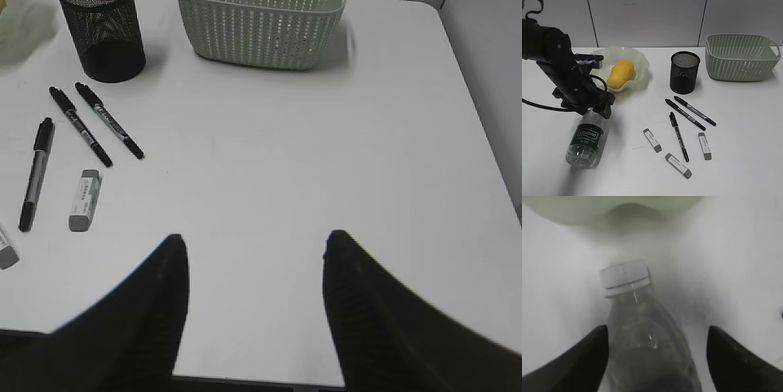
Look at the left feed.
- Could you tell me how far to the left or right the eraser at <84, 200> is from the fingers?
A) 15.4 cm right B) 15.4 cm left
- B
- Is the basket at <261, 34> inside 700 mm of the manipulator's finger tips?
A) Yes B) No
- A
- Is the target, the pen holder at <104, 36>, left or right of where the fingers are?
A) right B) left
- B
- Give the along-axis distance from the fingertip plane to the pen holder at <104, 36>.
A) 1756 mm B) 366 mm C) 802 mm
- B
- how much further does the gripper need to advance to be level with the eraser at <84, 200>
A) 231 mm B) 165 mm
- A
